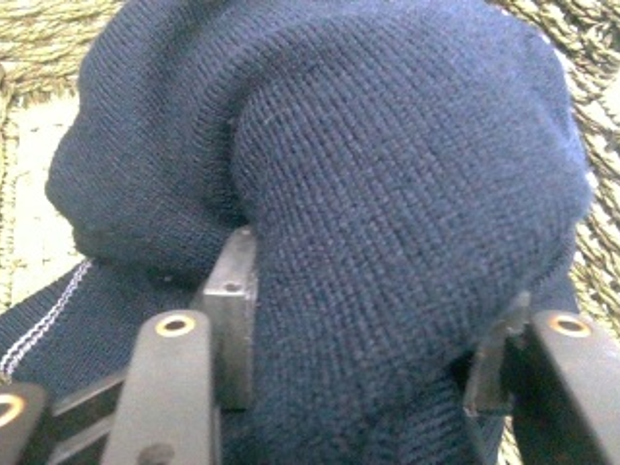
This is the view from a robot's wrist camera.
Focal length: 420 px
Query: How far back from the lens is the garment near [396, 175]? Measure in millimeters. Answer in a sentence.
Result: The estimated depth of the garment near [396, 175] from the camera is 70 mm.
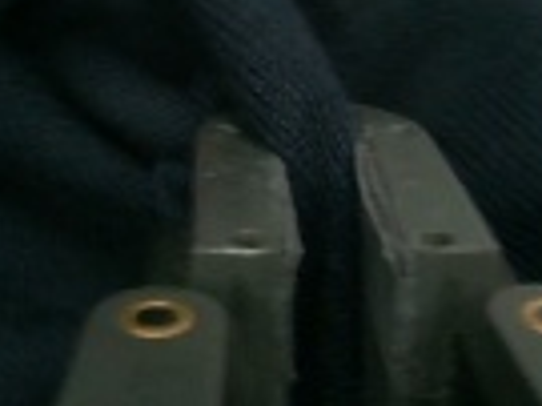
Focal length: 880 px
Query: How far back from the lens is the spot at [242, 198]? Measure in millimeters. Answer in a sentence.
Result: The estimated depth of the spot at [242, 198] from the camera is 88 mm.
